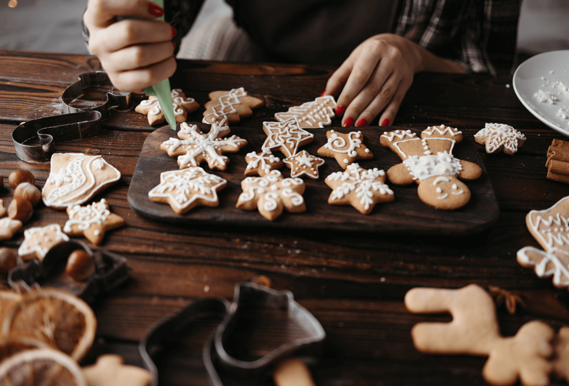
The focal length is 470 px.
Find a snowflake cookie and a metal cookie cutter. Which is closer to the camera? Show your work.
Snowflake cookie: pixel (203, 146), depth ≈ 46.9 cm
Metal cookie cutter: pixel (58, 275), depth ≈ 37.4 cm
Compare the depths: 37.4 < 46.9
Closer: metal cookie cutter
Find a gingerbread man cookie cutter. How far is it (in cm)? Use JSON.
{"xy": [69, 122], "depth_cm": 52.0}
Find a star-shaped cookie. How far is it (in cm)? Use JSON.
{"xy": [188, 189], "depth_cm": 41.9}
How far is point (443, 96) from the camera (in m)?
0.607
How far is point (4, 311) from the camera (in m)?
0.338
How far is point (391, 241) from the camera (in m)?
0.415
